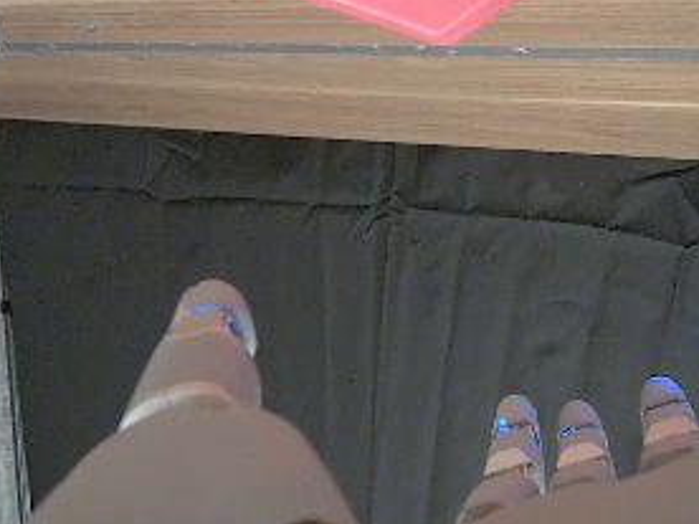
Given the spot at column 312, row 180 and the spot at column 601, row 1, return the one farther from the camera.
spot at column 312, row 180
The spot at column 343, row 345 is how far from the camera (centimeters)? Number only.
86.3
The spot at column 669, row 127 — depth (centimeters)? Number only.
50.9
Say whether the spot at column 669, row 94 sits closer to the lens than the spot at column 94, row 211 does. Yes or no?
Yes.
how far apart the spot at column 669, row 94 and the spot at column 669, row 127
I need it in centimeters. Number only.
8.7
What distance separates the spot at column 163, row 8 from the camera (centimeters)? Number only.
45.2
